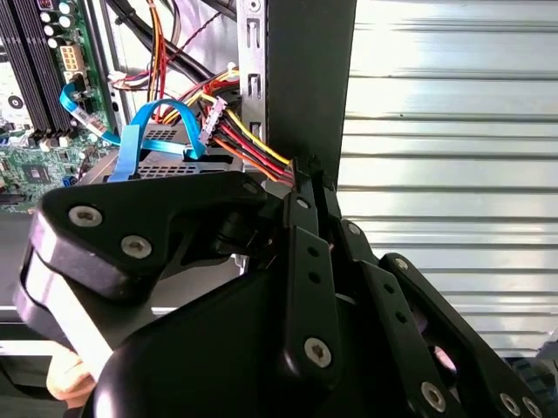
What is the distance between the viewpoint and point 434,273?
44.4 cm

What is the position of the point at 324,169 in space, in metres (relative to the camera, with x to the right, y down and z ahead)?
(0.023, -0.019, 0.173)

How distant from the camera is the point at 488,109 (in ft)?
1.088

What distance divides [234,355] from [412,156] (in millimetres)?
339

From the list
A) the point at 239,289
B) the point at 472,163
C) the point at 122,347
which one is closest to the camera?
the point at 122,347

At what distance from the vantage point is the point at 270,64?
14.8 centimetres

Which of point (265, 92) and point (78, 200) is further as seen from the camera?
point (265, 92)

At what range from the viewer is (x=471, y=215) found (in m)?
0.397

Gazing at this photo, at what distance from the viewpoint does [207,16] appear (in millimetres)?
283

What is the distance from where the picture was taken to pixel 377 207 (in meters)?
0.393

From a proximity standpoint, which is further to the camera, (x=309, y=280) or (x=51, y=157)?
(x=51, y=157)

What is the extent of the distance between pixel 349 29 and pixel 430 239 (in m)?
0.334

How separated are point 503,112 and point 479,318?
0.302 m

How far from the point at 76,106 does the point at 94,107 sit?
5.1 centimetres

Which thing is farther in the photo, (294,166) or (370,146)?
(370,146)

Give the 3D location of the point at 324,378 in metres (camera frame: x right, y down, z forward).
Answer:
(0.008, 0.030, 0.061)

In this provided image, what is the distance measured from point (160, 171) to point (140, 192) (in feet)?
0.531

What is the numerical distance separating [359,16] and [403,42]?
45 millimetres

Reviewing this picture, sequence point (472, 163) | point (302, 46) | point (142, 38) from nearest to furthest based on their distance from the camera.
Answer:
point (302, 46), point (142, 38), point (472, 163)

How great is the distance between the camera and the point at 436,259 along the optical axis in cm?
43.2

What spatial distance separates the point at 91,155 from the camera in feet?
1.095

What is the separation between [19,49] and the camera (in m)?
0.280

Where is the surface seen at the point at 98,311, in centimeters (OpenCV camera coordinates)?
(-3.6, 2.1, 6.8)
